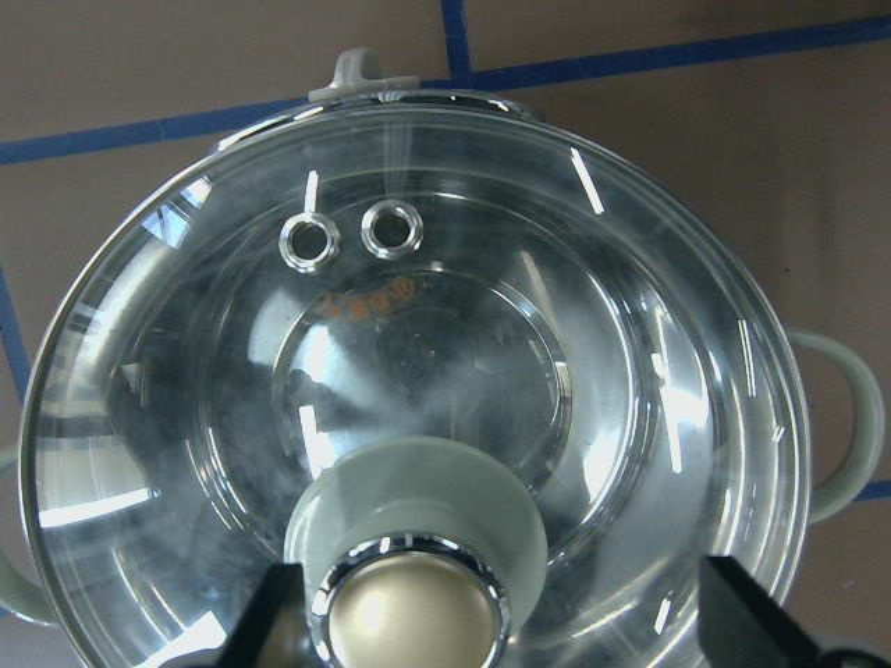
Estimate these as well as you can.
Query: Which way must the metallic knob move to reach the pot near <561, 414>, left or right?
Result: Right
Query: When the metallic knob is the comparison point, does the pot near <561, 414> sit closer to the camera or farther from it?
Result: Farther
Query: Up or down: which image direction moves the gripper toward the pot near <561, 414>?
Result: Up
